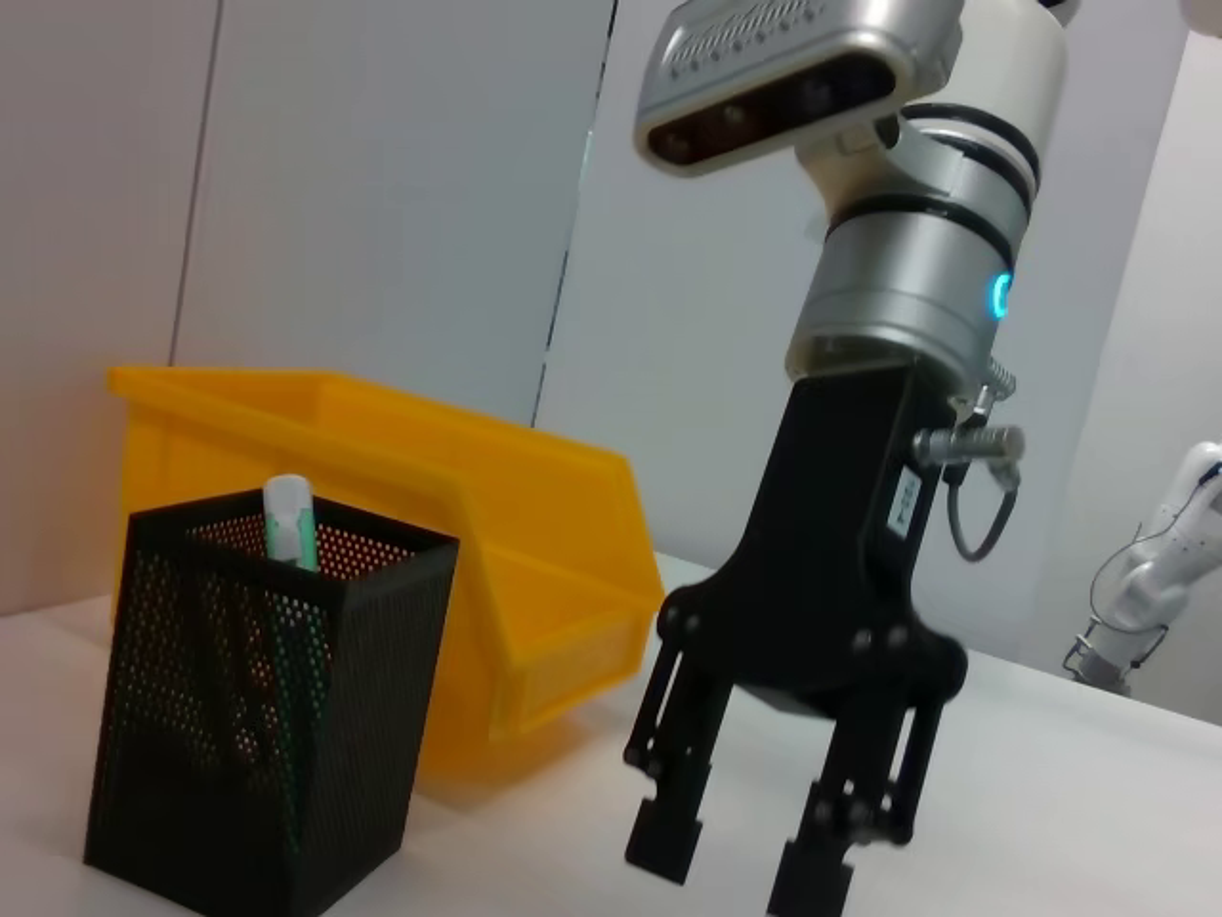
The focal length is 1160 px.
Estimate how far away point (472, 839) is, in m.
0.409
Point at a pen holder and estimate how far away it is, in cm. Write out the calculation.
Location: (258, 709)
Edge pixels: (107, 680), (425, 725)
Span in the image = √((425 - 107)² + (725 - 680)²) = 321 px
Real span ≈ 9.5 cm
Distance from the camera = focal length × real span / span in the image = 1160 × 9.5 / 321 = 34.3 cm
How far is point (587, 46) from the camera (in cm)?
86.0
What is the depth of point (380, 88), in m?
0.657
